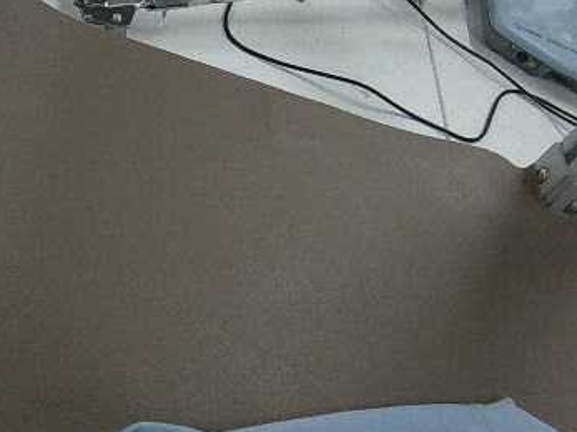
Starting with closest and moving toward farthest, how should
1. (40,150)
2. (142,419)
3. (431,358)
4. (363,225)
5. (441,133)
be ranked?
(142,419) < (40,150) < (431,358) < (363,225) < (441,133)

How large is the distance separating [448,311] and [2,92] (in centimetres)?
22.5

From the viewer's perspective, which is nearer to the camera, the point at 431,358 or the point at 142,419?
the point at 142,419

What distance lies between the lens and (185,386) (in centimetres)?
28.2

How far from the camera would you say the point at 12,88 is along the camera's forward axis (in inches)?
13.15

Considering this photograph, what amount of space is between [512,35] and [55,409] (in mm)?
620

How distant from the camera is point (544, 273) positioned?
0.41 meters

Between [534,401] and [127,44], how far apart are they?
0.843ft

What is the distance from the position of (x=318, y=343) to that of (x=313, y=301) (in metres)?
0.02

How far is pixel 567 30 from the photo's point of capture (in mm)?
806

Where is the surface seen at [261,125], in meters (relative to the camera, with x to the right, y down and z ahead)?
(-0.014, -0.046, 0.391)

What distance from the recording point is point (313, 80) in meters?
0.62

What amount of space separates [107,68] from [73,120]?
4.1cm

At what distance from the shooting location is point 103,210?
12.39 inches

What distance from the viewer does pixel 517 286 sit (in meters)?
0.40

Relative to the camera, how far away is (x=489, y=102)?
713 millimetres

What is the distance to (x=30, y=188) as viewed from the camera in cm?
30.6

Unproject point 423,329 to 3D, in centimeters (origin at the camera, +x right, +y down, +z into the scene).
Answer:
(6.0, 5.1, 35.2)

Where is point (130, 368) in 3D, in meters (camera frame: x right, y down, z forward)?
(-0.057, 0.055, 0.277)

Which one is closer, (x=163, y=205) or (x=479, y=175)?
(x=163, y=205)

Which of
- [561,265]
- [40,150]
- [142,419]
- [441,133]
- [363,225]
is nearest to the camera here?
[142,419]

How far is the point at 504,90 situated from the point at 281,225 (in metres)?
0.45

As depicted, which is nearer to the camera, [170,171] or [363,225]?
[170,171]
